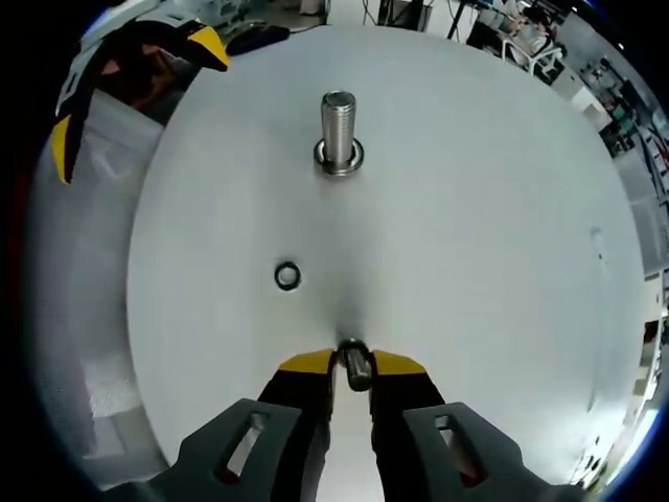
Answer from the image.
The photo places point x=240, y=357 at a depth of 0.128 m.
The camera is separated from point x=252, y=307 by 0.136 m.
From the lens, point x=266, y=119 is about 0.174 m away.
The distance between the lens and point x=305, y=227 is 0.149 m.
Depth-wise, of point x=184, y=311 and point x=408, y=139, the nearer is point x=184, y=311.
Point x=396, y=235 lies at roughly 0.149 m from the camera.
